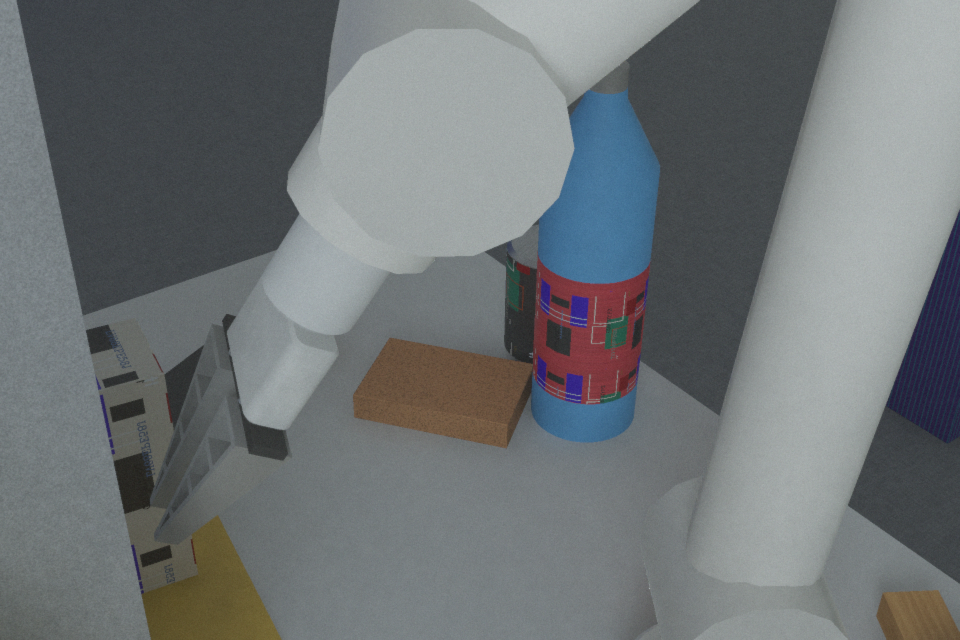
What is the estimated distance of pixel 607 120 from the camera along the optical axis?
2.812 ft

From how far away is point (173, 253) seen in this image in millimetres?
2770

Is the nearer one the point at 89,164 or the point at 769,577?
the point at 769,577

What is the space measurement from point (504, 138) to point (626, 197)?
0.413 m

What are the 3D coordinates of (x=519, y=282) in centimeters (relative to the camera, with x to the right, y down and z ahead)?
(3.4, -3.2, 103.5)

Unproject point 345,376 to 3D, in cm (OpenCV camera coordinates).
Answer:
(-11.9, 5.0, 106.5)

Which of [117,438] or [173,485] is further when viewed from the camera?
[117,438]

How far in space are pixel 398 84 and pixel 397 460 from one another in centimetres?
55.9

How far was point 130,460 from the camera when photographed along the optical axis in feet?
2.573

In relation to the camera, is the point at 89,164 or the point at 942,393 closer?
the point at 942,393

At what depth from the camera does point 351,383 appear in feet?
3.466

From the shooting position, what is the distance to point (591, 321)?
0.926 metres

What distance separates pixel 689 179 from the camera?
3.100 meters

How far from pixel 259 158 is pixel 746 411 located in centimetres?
270.9

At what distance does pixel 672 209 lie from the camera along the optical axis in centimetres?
296.8

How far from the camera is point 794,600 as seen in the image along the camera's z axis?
63.3cm

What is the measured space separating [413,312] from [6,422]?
0.714 meters
